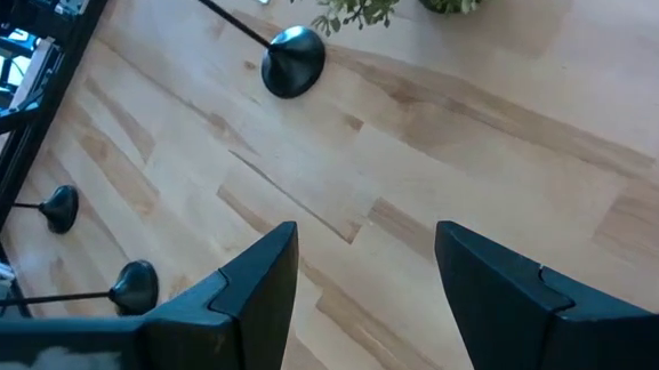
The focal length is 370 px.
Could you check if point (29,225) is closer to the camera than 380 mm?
no
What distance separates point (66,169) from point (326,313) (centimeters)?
Estimated: 48.3 cm.
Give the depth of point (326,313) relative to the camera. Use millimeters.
290 mm from the camera.
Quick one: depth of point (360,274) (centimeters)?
I'd say 28.0 cm.
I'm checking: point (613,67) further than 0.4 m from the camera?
no
